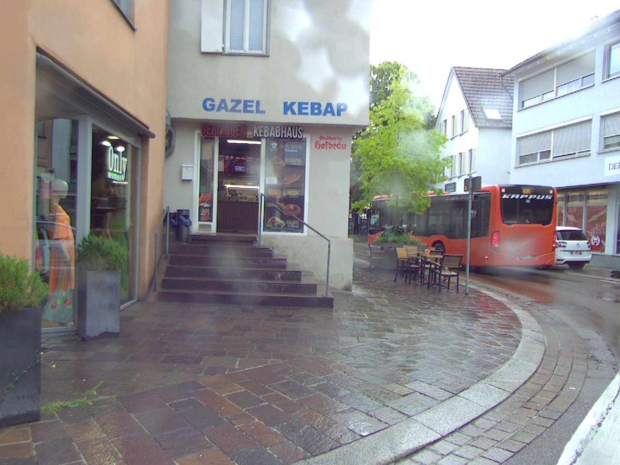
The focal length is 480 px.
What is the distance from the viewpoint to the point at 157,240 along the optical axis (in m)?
8.99

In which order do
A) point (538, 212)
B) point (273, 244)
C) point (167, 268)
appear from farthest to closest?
point (538, 212), point (273, 244), point (167, 268)

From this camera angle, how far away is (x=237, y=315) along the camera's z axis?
8214mm

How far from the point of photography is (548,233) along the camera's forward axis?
1659 cm

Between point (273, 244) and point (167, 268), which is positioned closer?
point (167, 268)

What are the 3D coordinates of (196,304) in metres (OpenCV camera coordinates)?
(-1.93, 1.17, 7.96)

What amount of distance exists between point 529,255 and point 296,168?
390 inches

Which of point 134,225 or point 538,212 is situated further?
point 538,212

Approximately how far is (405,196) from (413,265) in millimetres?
2569

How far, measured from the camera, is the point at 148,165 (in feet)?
27.0

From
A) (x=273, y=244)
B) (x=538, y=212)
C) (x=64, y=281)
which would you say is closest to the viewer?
(x=64, y=281)

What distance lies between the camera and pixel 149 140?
8.18 meters

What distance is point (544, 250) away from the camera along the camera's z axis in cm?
1656

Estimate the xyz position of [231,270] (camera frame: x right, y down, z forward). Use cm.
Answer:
(-146, 67, 867)

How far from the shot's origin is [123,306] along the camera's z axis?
24.6ft

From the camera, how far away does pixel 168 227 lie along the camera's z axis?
9972 millimetres

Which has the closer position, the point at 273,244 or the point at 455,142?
the point at 273,244

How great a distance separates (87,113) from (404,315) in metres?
5.44

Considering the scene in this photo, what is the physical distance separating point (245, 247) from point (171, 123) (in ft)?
10.7

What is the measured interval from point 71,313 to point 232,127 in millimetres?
5643

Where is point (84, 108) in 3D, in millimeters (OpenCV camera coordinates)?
(-2774, -1463, 5731)

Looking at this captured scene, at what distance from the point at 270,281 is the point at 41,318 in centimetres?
380

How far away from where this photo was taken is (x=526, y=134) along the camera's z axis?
24080 mm
